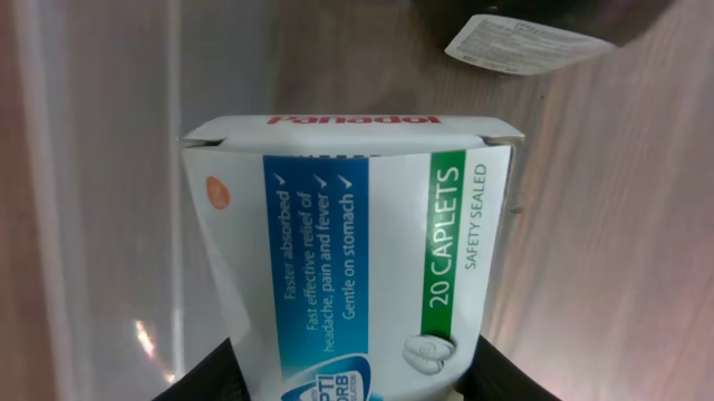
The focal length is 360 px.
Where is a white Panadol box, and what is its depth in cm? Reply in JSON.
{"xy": [348, 202], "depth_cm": 5.5}
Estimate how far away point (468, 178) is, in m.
0.06
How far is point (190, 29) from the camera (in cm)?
16.0
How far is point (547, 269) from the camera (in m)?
0.17
